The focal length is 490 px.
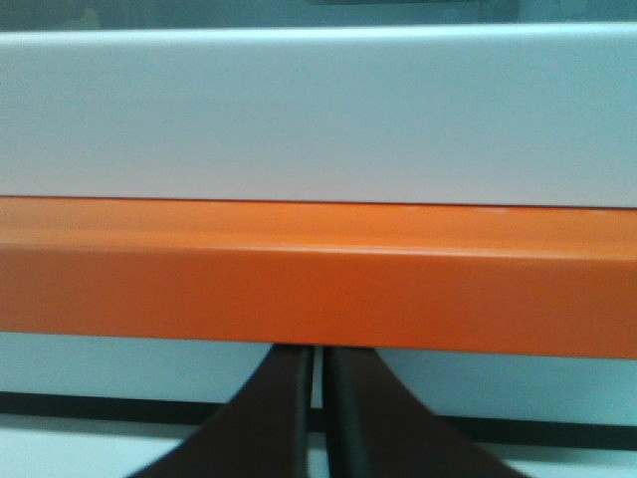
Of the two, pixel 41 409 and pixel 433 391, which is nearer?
pixel 433 391

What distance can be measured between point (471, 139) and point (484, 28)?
0.021 metres

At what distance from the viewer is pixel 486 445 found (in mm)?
141

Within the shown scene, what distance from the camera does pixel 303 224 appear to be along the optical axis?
9.7cm

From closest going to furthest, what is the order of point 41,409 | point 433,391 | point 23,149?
1. point 23,149
2. point 433,391
3. point 41,409

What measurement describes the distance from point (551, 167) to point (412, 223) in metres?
0.031

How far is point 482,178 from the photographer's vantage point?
0.335 ft

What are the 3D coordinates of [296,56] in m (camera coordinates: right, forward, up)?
(-0.005, 0.096, 0.033)

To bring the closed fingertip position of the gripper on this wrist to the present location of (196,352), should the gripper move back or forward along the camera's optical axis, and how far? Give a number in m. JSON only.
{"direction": "forward", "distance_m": 0.022}

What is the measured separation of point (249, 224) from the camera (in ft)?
0.323

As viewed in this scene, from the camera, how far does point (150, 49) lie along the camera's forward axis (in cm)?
9.8

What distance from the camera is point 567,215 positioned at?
0.101m

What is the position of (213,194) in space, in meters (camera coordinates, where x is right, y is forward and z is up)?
(-0.025, 0.110, 0.007)

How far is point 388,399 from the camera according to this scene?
78mm

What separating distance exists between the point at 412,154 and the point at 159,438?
121mm

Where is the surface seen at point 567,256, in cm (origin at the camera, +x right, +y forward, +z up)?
(4.3, 8.6, -0.5)

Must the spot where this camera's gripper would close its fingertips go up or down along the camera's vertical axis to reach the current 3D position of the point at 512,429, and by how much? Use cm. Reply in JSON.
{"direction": "down", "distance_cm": 2.7}

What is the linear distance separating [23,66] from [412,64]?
81 mm

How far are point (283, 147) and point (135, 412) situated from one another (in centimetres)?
10.5

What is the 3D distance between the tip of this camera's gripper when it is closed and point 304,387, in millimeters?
37

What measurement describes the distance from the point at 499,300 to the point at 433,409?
61 millimetres

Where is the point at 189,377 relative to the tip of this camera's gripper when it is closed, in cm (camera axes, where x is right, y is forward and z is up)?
(-4.0, 2.5, -1.5)

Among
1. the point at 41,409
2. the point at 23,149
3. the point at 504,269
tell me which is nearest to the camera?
the point at 504,269

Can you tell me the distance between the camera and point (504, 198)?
10.4cm

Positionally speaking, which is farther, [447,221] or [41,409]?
[41,409]

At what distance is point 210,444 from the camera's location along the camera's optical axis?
0.209 ft

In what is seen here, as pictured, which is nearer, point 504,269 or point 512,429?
point 504,269
